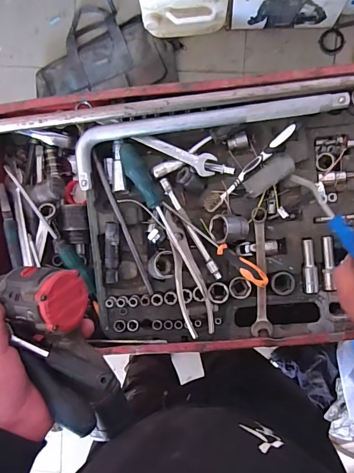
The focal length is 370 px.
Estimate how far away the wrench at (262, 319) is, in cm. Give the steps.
Opposite edges: (262, 206), (262, 337)
Actual span across the view ≈ 19.0 cm
Span in pixels = 337 − 206 = 131 px
Distance from the camera = focal length × actual span ÷ span in pixels = 370 × 19.0 ÷ 131 = 53.7 cm
